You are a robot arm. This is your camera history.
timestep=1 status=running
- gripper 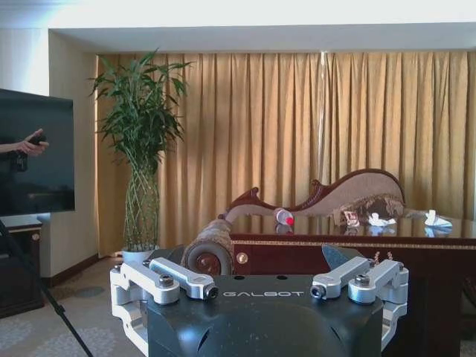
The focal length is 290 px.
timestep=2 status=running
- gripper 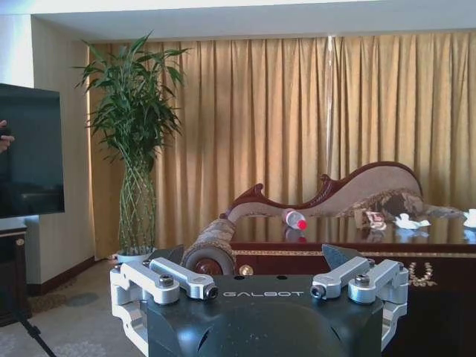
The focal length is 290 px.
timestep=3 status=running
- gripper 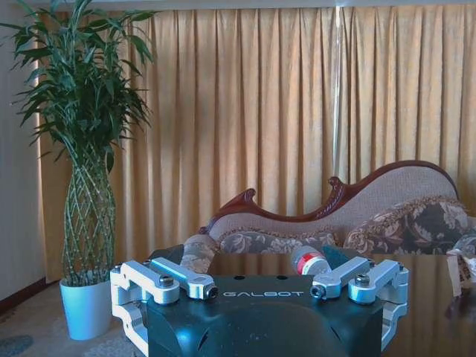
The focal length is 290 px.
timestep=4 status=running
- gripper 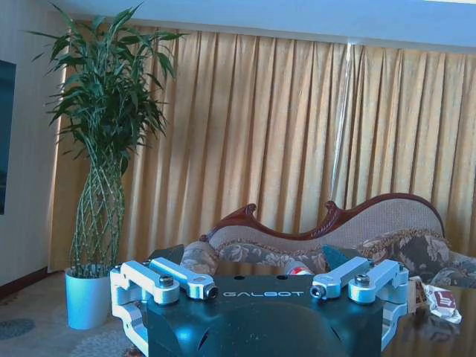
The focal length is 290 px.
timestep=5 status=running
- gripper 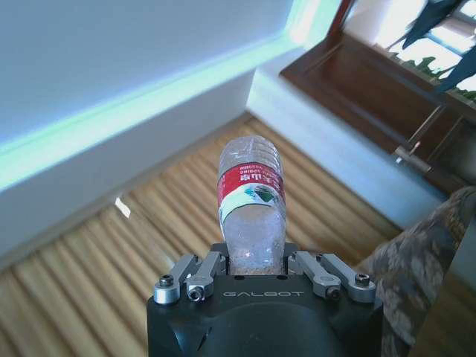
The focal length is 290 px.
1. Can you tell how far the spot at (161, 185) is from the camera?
2.07 metres
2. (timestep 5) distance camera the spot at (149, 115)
1.47 metres
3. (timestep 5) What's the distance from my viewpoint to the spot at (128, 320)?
1.57 metres
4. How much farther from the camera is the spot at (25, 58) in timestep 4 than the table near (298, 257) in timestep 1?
1.05 metres
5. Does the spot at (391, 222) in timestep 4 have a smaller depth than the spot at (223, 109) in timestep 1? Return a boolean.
true
